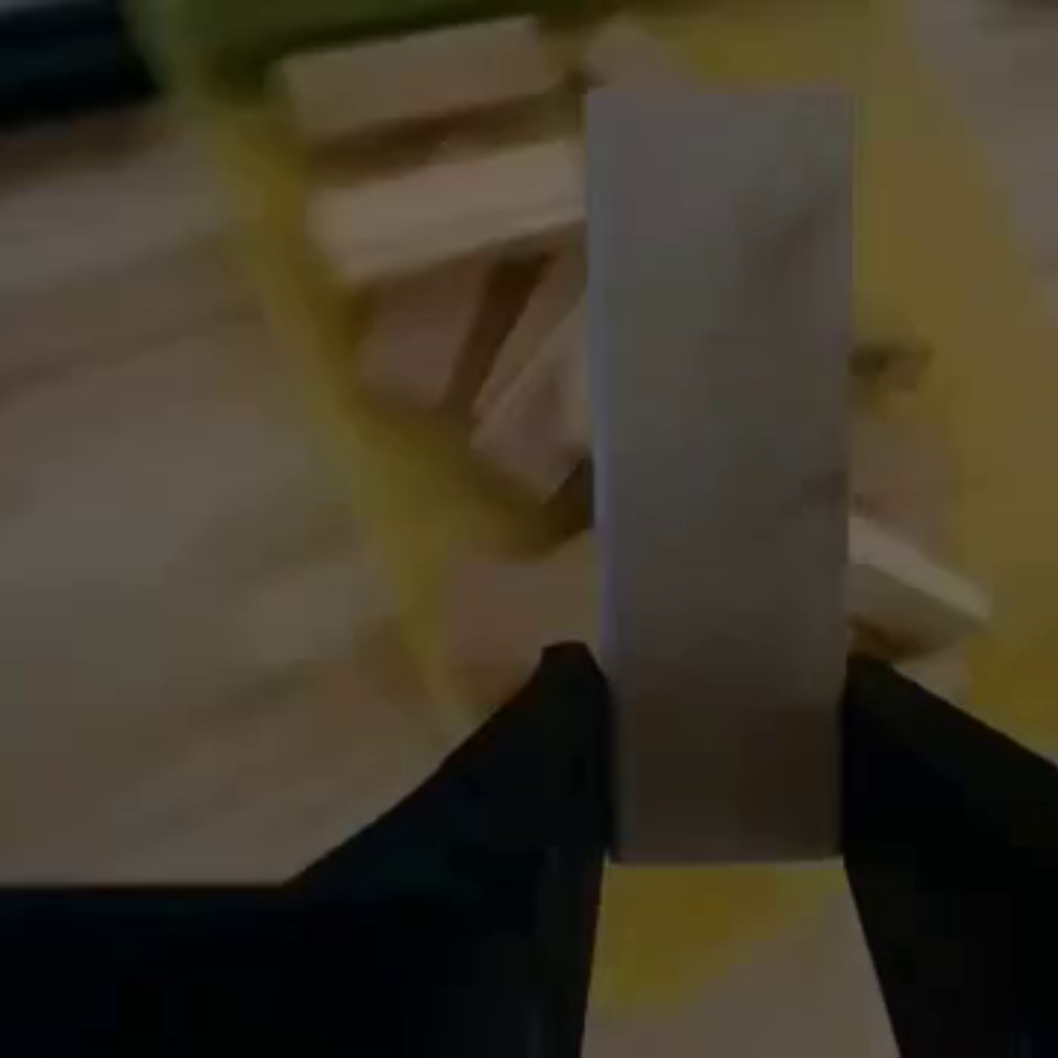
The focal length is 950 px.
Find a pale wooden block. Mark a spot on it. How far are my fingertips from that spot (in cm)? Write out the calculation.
Where the fingertips would meet: pixel (729, 704), depth: about 11.0 cm
Pale wooden block: pixel (462, 69), depth: about 26.5 cm
Forward = object depth - fingertip depth = 26.5 - 11.0 = 15.5 cm
Right of the fingertips: about -6.0 cm
Down from the fingertips: about -15.0 cm
Straight-line distance = sqrt(forward^2 + right^2 + down^2) = sqrt(15.5^2 + (-6.0)^2 + (-15.0)^2) = 22.4 cm
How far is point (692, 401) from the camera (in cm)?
9.1
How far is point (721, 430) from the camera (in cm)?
9.2
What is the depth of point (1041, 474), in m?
0.269
